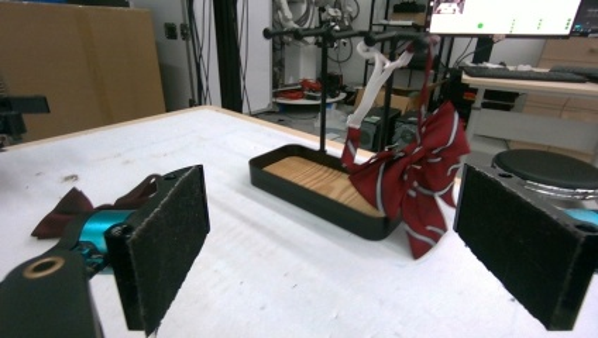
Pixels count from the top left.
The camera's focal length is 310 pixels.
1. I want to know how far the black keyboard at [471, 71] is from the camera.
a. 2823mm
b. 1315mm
b
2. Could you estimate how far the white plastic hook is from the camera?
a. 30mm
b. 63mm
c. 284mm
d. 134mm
c
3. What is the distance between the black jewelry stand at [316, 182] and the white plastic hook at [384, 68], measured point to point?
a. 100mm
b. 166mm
b
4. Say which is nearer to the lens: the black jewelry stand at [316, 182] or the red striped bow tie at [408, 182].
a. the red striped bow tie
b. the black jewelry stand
a
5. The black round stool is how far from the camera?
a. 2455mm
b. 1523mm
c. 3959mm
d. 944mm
d
